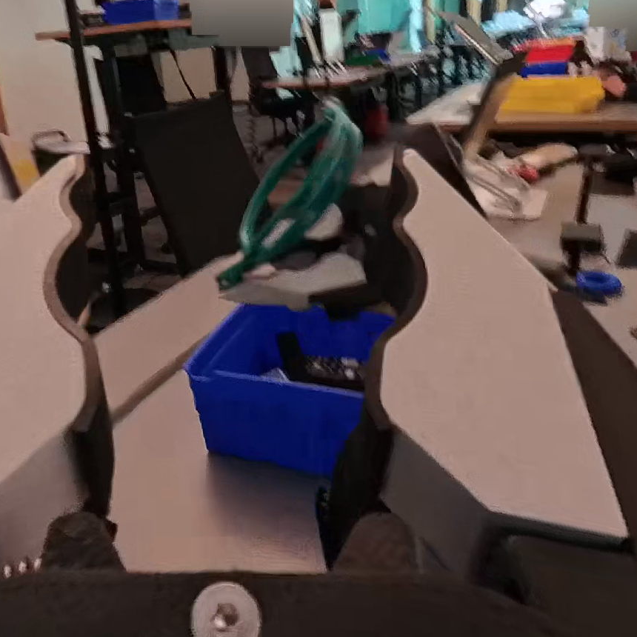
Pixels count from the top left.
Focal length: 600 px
Estimate how far from the lens the spot at pixel (161, 395) is.
Options: 1358 mm | 733 mm
Answer: 733 mm
Distance of the spot at pixel (593, 260) from the lens?
Options: 8583 mm | 2256 mm | 4400 mm | 1156 mm
Answer: 1156 mm
Find the real distance, not the image one, between the spot at pixel (268, 238) and the spot at pixel (593, 260).
Options: 1796 mm | 896 mm
Answer: 896 mm
Between the spot at pixel (161, 395) and the spot at pixel (479, 527), how far is it?
Options: 699 mm | 438 mm
Answer: 699 mm
Compute the depth of the spot at pixel (479, 527) in camera coordinates.
Options: 70 mm | 98 mm | 138 mm | 50 mm
Answer: 70 mm
